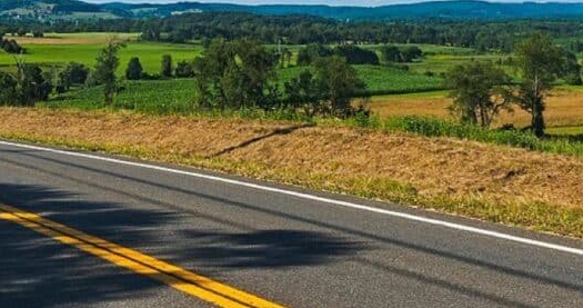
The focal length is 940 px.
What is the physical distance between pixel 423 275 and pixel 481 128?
31.0 ft

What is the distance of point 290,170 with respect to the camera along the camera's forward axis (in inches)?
540

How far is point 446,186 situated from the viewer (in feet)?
38.1

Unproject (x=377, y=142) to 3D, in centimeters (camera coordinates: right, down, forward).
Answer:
(134, -18, 1481)

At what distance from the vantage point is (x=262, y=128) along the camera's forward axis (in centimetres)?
1773

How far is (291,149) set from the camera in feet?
51.5

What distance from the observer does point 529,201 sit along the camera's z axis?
10.4m

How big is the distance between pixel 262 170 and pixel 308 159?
142cm

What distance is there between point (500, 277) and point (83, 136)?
51.3 feet

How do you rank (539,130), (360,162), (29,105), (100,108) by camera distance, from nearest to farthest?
1. (360,162)
2. (100,108)
3. (29,105)
4. (539,130)

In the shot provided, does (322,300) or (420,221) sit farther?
(420,221)

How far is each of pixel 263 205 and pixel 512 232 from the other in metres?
2.87

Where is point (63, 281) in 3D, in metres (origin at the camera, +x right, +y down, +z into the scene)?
(-1.61, 0.90, 6.71)

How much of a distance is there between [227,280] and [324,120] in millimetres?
11193

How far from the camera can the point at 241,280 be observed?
6.68 meters

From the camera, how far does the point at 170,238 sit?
8.28 metres

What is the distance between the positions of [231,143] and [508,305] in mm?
11425

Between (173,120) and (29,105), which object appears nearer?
(173,120)

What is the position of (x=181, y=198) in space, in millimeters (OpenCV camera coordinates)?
(-1255, 505, 10783)

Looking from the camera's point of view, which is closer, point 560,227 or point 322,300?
point 322,300

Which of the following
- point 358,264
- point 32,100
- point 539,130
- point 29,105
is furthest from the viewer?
point 539,130

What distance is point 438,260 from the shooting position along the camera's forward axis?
726 centimetres

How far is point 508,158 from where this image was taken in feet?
41.5
